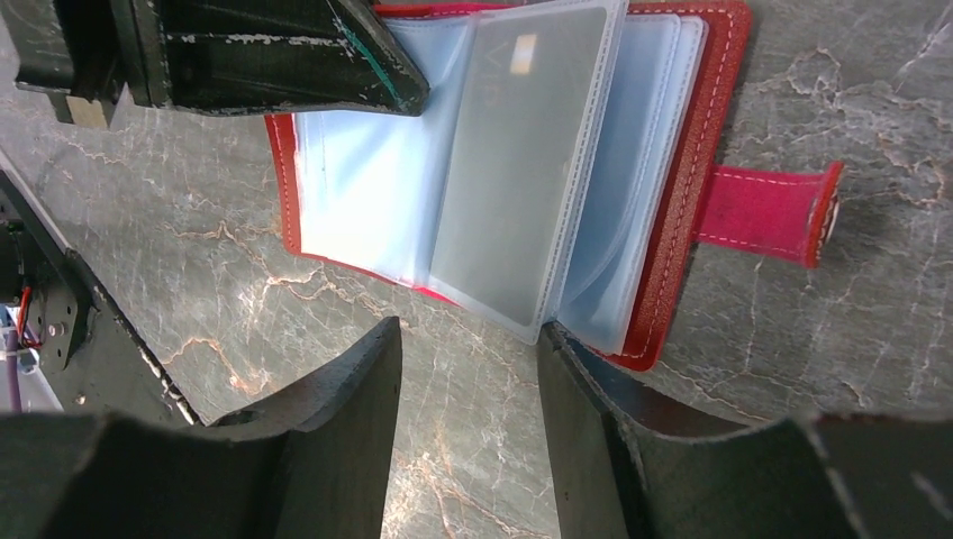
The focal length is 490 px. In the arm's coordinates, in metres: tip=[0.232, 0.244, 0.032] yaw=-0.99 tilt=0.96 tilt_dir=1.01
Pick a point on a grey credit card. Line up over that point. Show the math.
Grey credit card: pixel (534, 58)
Going straight down, the gripper lands at: (480, 322)
Offset right in the picture ≈ 0.019 m
Offset up in the picture ≈ 0.078 m
Picture right, in the arm's axes = (cos(yaw), sin(yaw)) = (cos(-0.99), sin(-0.99)) = (0.549, -0.836)
Picture up, in the arm's axes = (-sin(yaw), cos(yaw)) = (0.836, 0.549)
Move = offset right × picture right + offset up × picture up = 0.019 × (0.549, -0.836) + 0.078 × (0.836, 0.549) = (0.076, 0.027) m
Goal = tip + move = (0.232, 0.244) + (0.076, 0.027) = (0.308, 0.271) m
Distance to move = √(0.076² + 0.027²) = 0.081 m
Lined up to begin with (within 0.02 m)? 0.081 ≥ 0.02, so no
